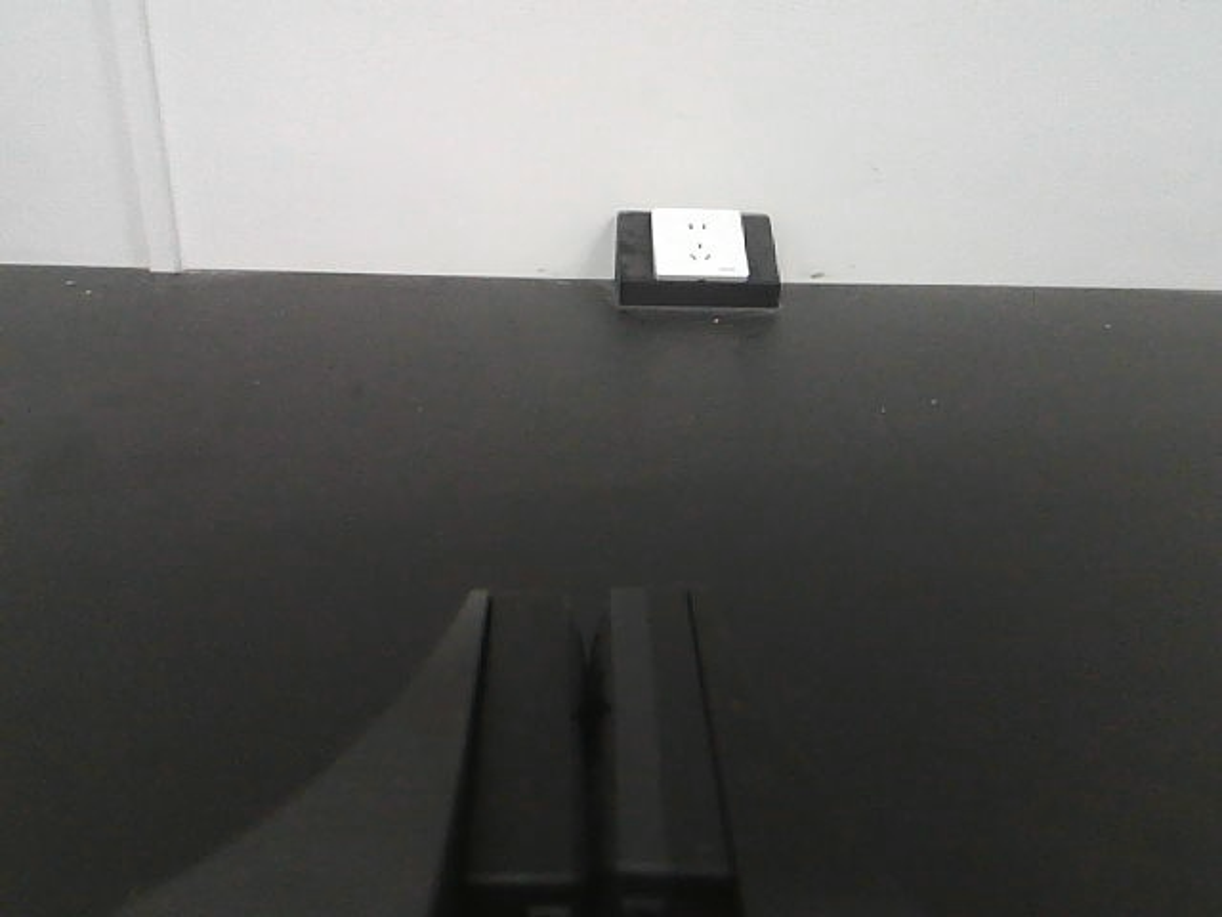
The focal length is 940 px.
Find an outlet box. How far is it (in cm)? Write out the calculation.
Location: (697, 243)
Edge pixels: (653, 245), (743, 245)
Size in the image = 743 - 653 = 90 px
True size ≈ 8.2 cm
Distance from the camera = focal length * true size / size in the image = 940 * 8.2 / 90 = 85.6 cm
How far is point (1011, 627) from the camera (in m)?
0.42
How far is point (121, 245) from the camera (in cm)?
89.4
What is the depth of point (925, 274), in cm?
93.1
